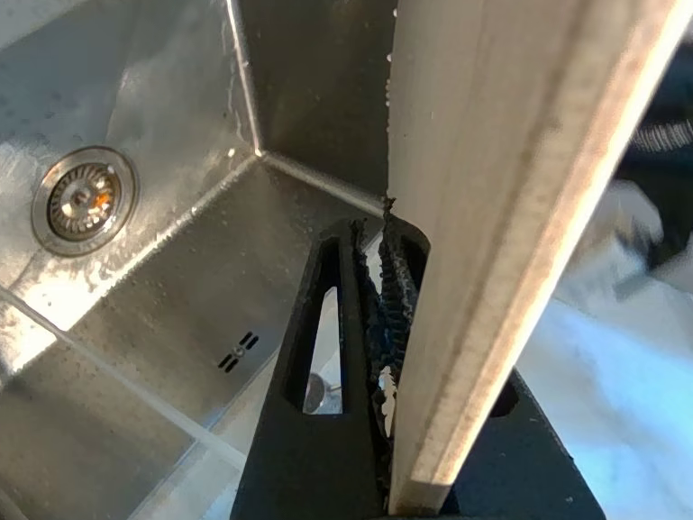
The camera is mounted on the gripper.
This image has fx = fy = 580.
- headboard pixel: not in view
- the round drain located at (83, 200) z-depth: 55.7 cm
